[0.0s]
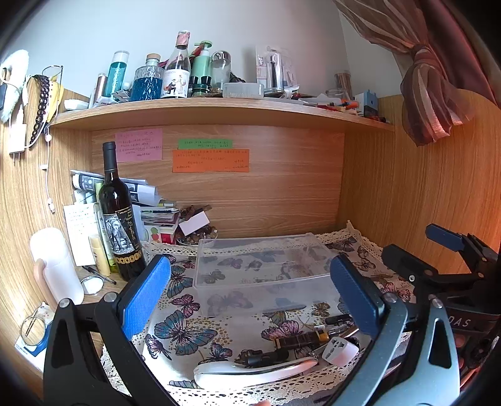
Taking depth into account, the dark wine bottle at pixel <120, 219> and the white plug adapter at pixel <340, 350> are 40.4 cm apart.
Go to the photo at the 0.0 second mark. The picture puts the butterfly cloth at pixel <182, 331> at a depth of 23.0 cm.
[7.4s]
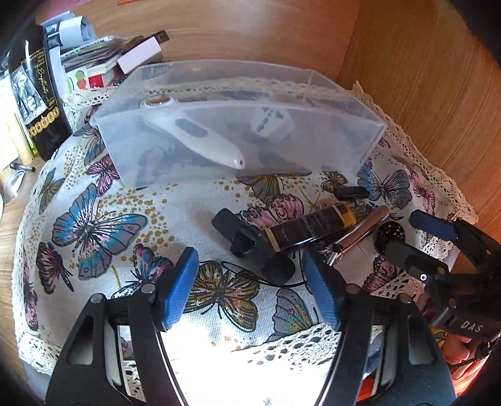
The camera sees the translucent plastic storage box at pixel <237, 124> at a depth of 12.4 cm.
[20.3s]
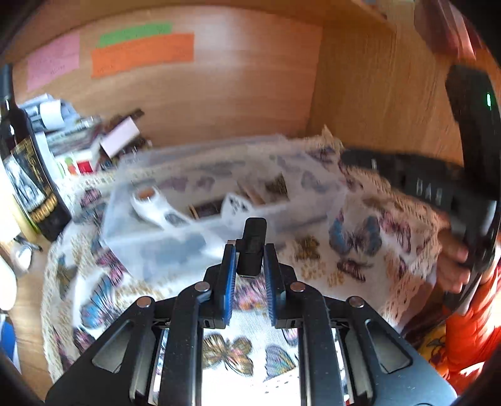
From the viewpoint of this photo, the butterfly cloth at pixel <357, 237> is 24.1 cm away.
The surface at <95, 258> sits 17.2 cm from the camera.
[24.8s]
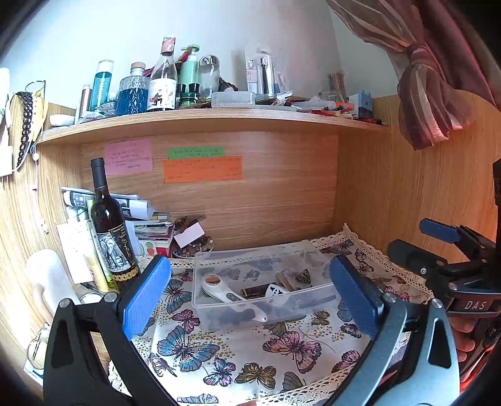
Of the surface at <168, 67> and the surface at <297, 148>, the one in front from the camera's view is the surface at <168, 67>.
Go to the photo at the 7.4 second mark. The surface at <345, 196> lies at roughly 17.4 cm from the camera.
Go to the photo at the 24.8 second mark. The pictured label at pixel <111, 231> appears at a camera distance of 27.7 cm.
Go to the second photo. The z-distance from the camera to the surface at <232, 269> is 11.9 cm.
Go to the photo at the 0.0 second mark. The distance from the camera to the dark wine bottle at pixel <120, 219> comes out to 29.8 cm.
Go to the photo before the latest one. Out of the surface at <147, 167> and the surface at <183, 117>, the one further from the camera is the surface at <183, 117>.
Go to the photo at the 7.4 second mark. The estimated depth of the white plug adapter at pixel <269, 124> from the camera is 12.9 cm.
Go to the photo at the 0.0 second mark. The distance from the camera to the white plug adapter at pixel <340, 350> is 16.2 cm.
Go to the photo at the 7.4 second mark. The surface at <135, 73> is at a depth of 15.3 cm.
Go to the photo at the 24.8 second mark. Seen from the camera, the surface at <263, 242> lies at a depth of 57.5 cm.
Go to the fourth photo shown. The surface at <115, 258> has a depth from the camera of 28.6 cm.
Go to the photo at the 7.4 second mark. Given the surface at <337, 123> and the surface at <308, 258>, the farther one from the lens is the surface at <337, 123>.
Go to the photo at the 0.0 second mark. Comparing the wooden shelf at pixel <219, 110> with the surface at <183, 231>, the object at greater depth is the surface at <183, 231>.
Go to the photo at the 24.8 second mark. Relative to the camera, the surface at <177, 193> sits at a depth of 47.9 cm.
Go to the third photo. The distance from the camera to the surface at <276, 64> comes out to 35.8 cm.
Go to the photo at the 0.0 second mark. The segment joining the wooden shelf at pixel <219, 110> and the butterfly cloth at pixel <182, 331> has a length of 36.0 cm.
